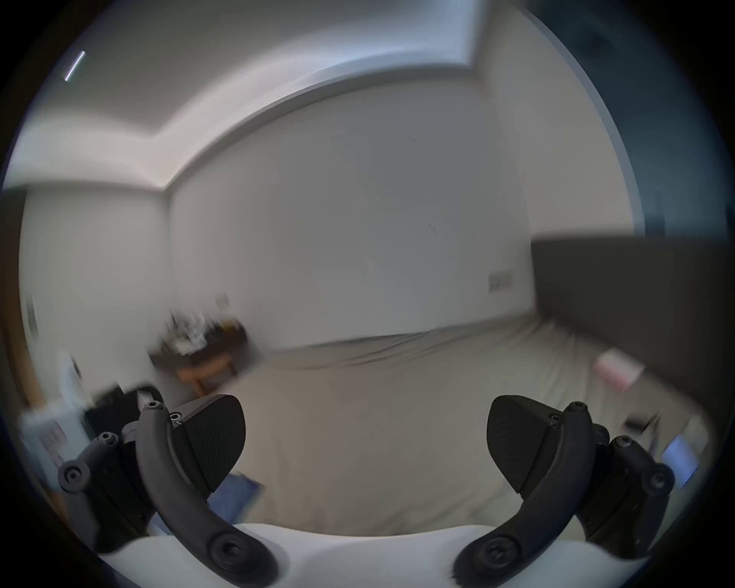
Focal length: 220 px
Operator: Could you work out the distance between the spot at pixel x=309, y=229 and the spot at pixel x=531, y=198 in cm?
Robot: 115.5 cm.
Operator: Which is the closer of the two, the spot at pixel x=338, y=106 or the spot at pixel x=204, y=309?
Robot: The spot at pixel x=338, y=106.
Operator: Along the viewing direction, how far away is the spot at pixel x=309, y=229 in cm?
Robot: 105.2 cm.
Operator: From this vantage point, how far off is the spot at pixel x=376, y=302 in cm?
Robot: 109.6 cm.
